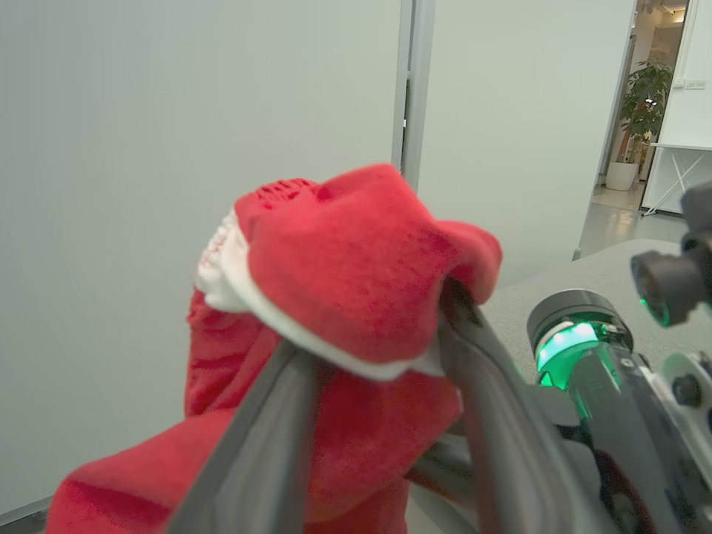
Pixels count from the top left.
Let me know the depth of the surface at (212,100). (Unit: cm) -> Close to 51.9 centimetres.
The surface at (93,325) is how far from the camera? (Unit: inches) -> It's about 20.9 inches away.
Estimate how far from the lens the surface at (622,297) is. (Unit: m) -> Close to 0.623 metres.
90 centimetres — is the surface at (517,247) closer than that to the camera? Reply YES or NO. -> NO
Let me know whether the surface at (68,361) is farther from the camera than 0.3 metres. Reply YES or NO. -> YES
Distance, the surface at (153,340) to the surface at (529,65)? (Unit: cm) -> Straight line: 105.5 centimetres.
